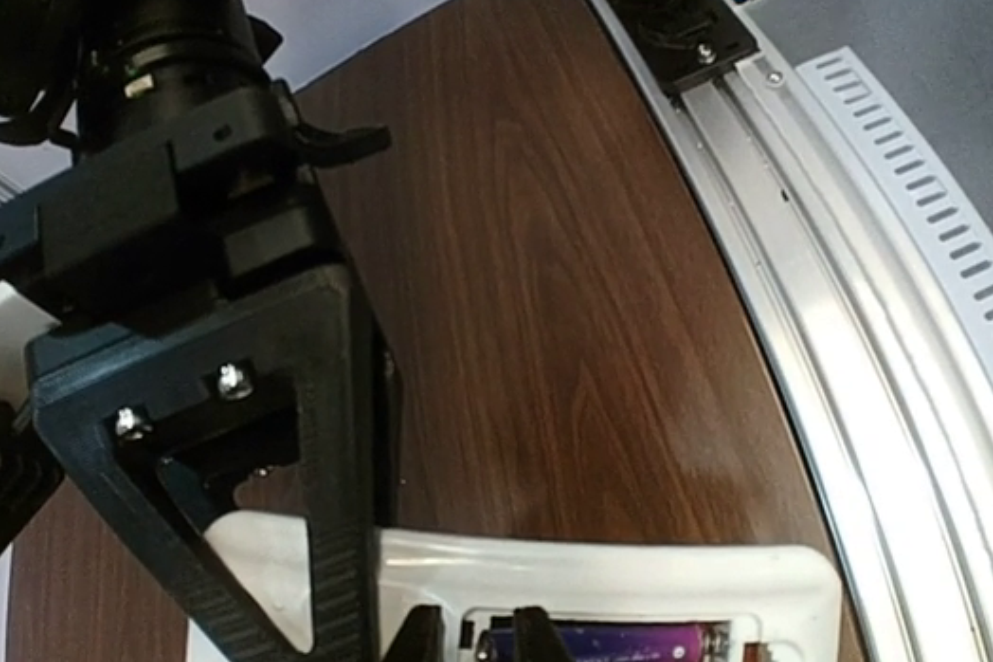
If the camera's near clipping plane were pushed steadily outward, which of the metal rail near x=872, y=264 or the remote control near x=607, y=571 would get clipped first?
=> the remote control
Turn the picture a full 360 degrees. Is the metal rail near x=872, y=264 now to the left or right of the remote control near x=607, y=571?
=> right
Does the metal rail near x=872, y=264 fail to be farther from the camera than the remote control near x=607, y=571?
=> no
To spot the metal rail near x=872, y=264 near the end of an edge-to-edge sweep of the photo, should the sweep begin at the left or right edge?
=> left
